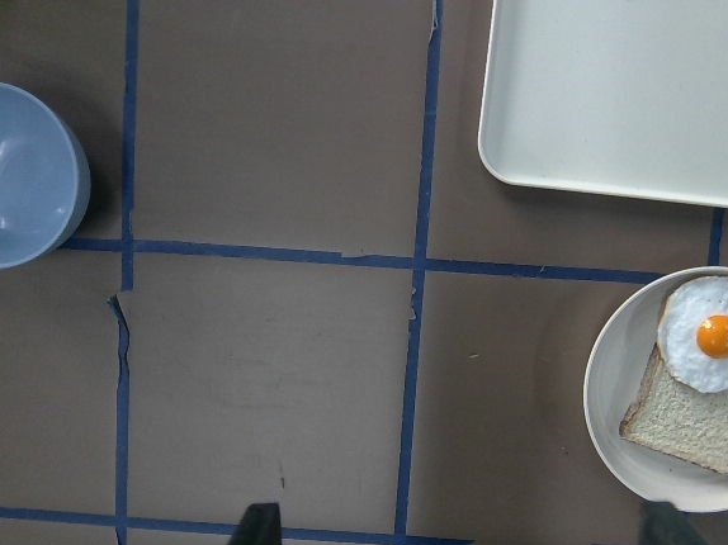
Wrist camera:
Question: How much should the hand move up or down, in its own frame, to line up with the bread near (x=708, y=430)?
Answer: down: 7.5 cm

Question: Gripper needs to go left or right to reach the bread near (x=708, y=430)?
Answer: right

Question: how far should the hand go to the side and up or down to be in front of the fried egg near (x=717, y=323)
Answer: right: 22.4 cm and up: 1.3 cm

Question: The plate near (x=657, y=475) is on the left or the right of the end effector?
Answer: right

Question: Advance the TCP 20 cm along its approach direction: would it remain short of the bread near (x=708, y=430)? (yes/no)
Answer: yes

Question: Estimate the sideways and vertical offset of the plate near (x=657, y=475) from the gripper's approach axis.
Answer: right: 19.3 cm and down: 11.7 cm

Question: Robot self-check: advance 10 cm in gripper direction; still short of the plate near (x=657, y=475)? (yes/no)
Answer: yes

